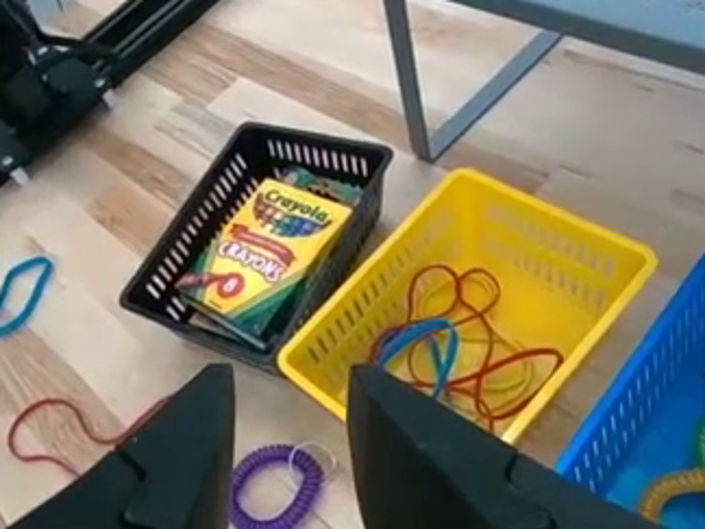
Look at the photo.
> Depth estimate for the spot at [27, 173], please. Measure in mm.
576
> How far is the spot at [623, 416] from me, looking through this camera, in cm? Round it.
33
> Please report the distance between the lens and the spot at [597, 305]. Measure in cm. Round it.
39
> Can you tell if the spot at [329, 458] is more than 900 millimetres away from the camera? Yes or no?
No
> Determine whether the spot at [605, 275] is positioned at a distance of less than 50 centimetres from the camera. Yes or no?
Yes
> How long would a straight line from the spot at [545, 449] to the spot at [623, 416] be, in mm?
48
